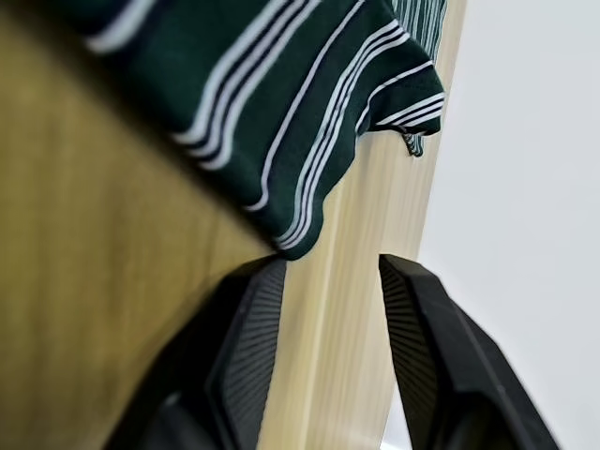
Question: Is the camera more than 20 mm away from point (8, 330)? Reply YES or NO.
Answer: YES

Question: Where along the depth axis is point (96, 307), counting from the camera? Use a full sentence.
Answer: In camera coordinates, point (96, 307) has a depth of 58 mm.

Question: How far is point (345, 96) from me, looking through this camera? Use a full sentence.
Answer: Along the camera's viewing axis, point (345, 96) is 112 mm out.

Question: I'd like the distance from the camera to point (173, 267). Use a full sentence.
Answer: From the viewpoint of this photo, point (173, 267) is 71 mm away.

Question: How far off is point (235, 222) from whoever took this picture? Use a full sentence.
Answer: The image puts point (235, 222) at a depth of 86 mm.

Question: Give me the depth of point (205, 277). Use a full sentence.
Answer: The camera sees point (205, 277) at a depth of 78 mm.

Question: Kindly provide the distance between point (62, 195) and point (8, 330). Use a full sentence.
Answer: Measured point to point, point (62, 195) and point (8, 330) are 24 mm apart.

